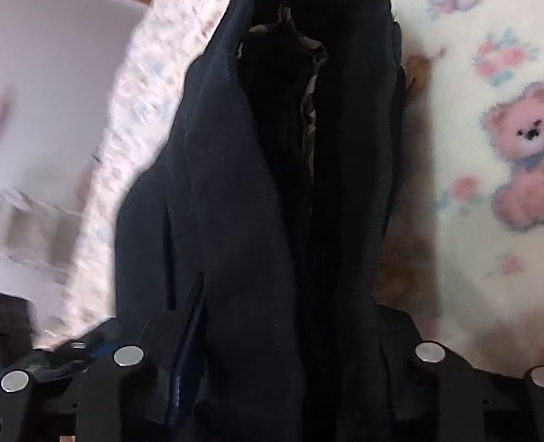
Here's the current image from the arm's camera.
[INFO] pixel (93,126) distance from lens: 243.7 centimetres
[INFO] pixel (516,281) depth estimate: 7.0 centimetres
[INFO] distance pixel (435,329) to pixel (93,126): 274.4 centimetres
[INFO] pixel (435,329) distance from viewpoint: 8.5 centimetres
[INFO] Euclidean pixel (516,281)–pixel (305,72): 7.7 centimetres
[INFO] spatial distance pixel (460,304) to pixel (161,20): 102.9 centimetres
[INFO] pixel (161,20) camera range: 89.8 centimetres
